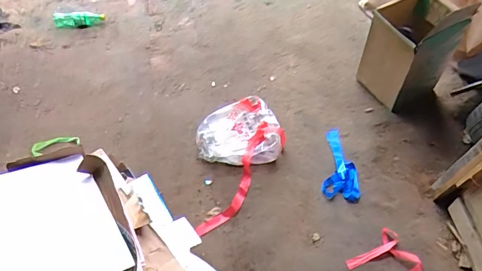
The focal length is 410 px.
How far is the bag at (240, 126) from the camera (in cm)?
146.1
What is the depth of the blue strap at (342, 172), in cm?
145.4
